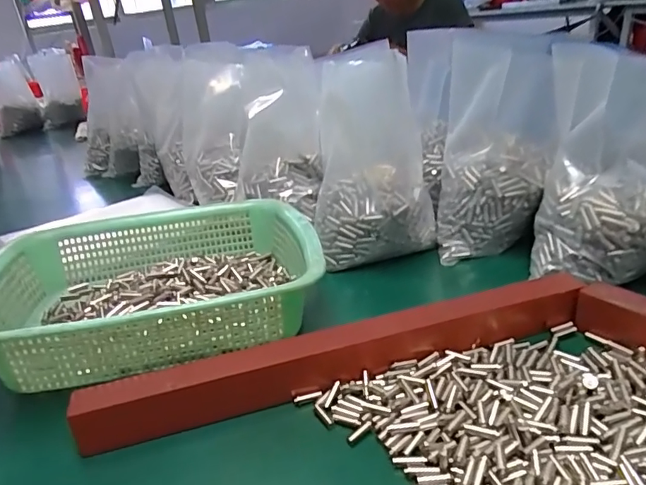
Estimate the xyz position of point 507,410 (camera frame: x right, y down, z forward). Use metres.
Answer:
(0.121, 0.110, 0.324)

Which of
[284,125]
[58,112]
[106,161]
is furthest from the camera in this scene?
[58,112]

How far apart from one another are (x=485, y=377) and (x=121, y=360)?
0.274 meters

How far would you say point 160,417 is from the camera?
333 mm

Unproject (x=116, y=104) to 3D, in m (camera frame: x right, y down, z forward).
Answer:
(-0.382, -0.253, 0.881)

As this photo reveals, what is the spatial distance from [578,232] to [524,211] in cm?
7.5

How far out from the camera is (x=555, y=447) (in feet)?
0.991

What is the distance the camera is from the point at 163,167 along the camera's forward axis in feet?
2.631

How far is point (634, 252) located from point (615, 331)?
8.0 centimetres

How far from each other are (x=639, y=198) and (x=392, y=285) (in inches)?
9.11

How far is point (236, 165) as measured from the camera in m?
0.674

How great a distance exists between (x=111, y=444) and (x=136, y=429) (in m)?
0.020

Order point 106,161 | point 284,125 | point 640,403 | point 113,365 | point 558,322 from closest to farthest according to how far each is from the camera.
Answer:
point 640,403, point 113,365, point 558,322, point 284,125, point 106,161

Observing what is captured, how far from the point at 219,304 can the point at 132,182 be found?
0.655m

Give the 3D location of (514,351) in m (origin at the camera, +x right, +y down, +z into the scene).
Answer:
(0.146, 0.084, 0.381)

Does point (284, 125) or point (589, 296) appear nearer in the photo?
point (589, 296)

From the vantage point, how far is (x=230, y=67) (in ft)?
2.162

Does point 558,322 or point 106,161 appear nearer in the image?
point 558,322

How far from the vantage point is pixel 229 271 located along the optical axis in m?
0.465

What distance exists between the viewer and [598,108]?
1.343 feet

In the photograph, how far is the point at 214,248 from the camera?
55.5 centimetres

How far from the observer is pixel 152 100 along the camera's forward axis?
2.601 feet
